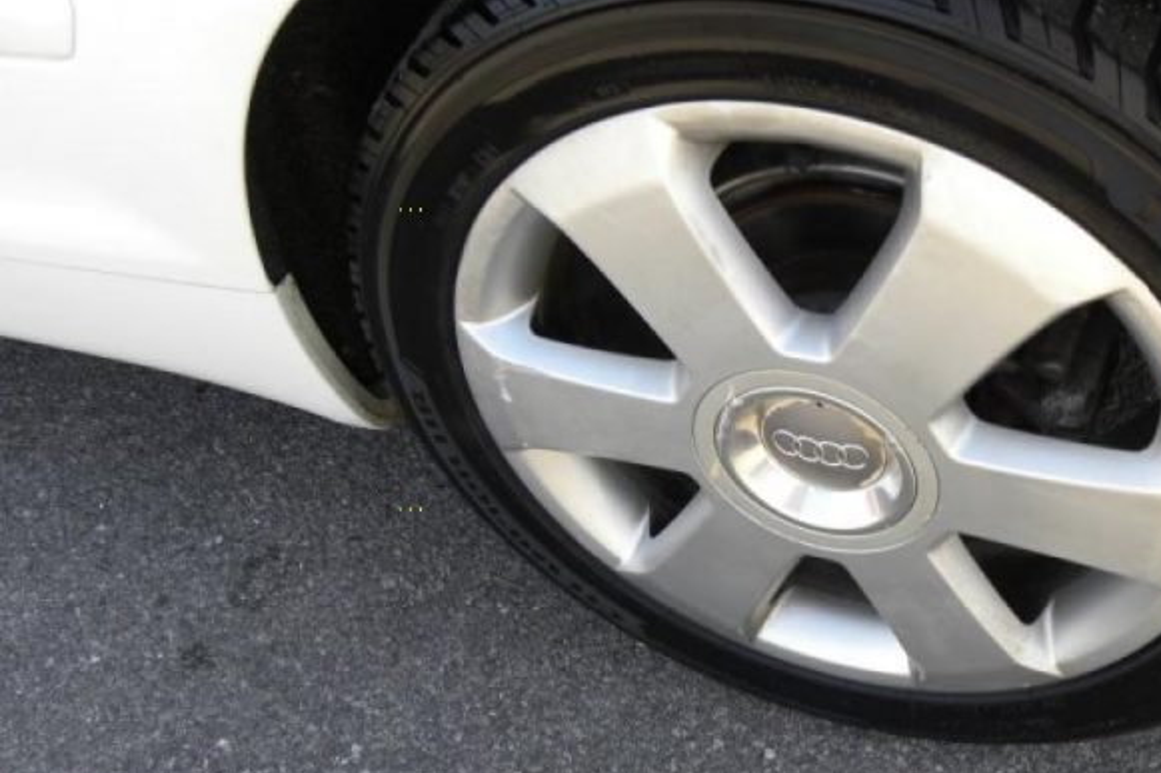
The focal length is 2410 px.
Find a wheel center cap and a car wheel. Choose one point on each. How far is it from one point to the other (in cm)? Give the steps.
Wheel center cap: at (816, 460), depth ≈ 143.9 cm
Car wheel: at (884, 300), depth ≈ 132.7 cm
Gap in the image plane ≈ 9.8 cm
Depth gap = 143.9 - 132.7 = 11.2 cm
Distance = √(gap in the image plane² + depth gap²) = √(9.8² + 11.2²) = 14.9 cm
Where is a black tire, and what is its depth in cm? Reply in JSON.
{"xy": [970, 90], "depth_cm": 124.1}
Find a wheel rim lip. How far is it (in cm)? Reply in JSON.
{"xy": [906, 436], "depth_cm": 139.0}
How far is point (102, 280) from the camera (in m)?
1.530
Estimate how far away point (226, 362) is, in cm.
158.7
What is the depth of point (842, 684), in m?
1.606
